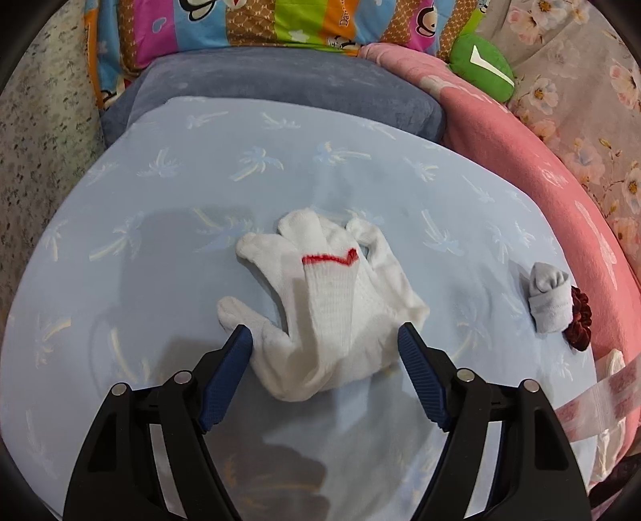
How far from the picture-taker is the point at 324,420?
0.10m

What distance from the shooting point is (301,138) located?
227 mm

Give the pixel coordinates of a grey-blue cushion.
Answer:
(281, 84)

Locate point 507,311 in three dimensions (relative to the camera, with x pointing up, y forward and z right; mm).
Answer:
(-43, 167, 156)

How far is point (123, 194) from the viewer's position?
0.485ft

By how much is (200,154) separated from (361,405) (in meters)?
0.23

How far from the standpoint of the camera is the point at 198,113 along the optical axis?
23.0 cm

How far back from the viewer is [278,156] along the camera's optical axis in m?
0.20

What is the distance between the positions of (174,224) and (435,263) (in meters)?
0.19

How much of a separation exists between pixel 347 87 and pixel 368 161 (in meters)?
0.30

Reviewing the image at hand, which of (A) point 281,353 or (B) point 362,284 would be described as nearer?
(A) point 281,353

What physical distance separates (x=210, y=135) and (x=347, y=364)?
23.8 centimetres

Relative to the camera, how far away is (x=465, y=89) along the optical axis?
54.5 centimetres

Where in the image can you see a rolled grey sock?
(549,298)

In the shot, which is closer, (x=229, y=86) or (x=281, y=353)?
(x=281, y=353)

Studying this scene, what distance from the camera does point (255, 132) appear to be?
0.22 meters

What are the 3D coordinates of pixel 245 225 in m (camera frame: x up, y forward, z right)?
(0.024, 0.156, -0.053)

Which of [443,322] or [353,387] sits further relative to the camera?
[443,322]

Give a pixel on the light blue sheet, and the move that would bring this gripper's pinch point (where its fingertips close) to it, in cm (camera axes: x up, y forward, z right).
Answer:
(160, 224), offset (6.1, 1.1, -11.5)

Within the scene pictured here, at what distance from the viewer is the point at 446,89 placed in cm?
47.9
